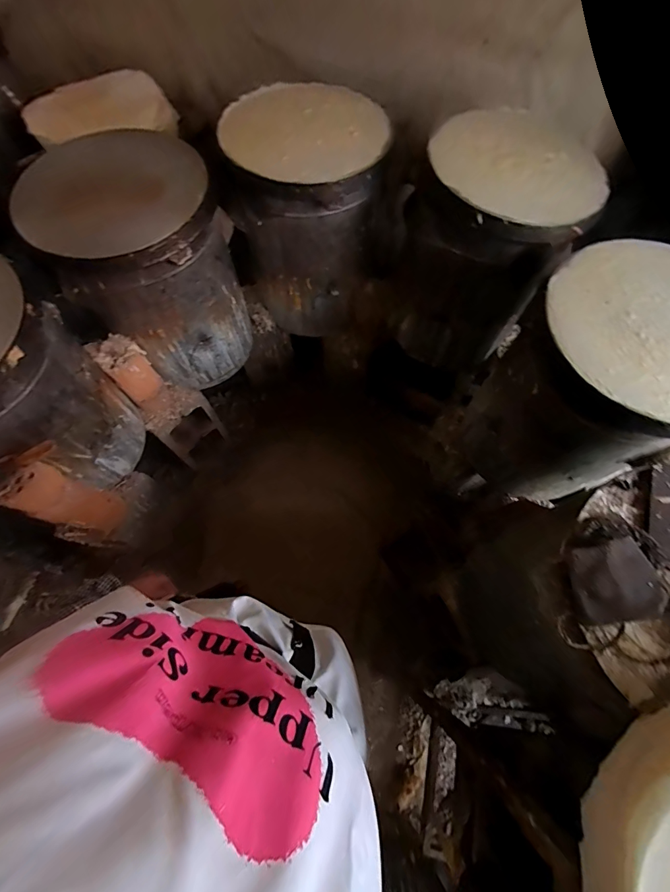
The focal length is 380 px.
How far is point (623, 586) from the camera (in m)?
0.47
